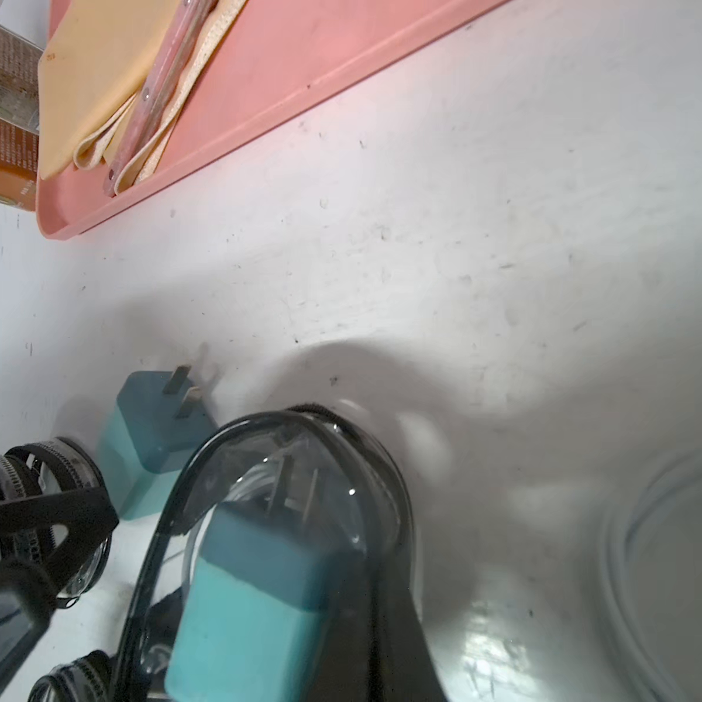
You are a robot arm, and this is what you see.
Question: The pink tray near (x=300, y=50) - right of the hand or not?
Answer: No

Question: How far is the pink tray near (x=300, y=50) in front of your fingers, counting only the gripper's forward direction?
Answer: Roughly 12.6 cm

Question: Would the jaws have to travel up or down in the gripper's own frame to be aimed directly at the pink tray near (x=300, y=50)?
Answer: Up

